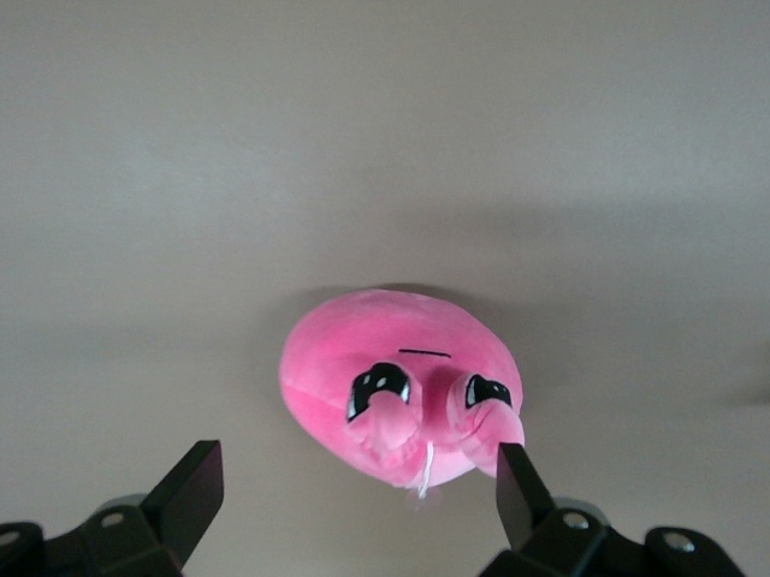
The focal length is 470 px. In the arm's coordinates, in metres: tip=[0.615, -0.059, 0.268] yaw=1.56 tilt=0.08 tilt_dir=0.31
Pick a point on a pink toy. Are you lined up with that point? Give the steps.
Pink toy: at (397, 379)
Where the gripper would land: (367, 366)
Gap right in the image ≈ 0.018 m
Gap up in the image ≈ -0.002 m
Image right, in the arm's axes = (cos(yaw), sin(yaw)) = (cos(1.56), sin(1.56)) = (0.011, 1.000)
Image up, in the arm's axes = (-sin(yaw), cos(yaw)) = (-1.000, 0.011)
Move = gap right × image right + gap up × image up = 0.018 × (0.011, 1.000) + (-0.002) × (-1.000, 0.011) = (0.002, 0.018) m
Goal = tip + move = (0.615, -0.059) + (0.002, 0.018) = (0.617, -0.041) m
Distance to move = √(0.002² + 0.018²) = 0.018 m
Lined up (within 0.02 m)? 0.018 < 0.02, so yes
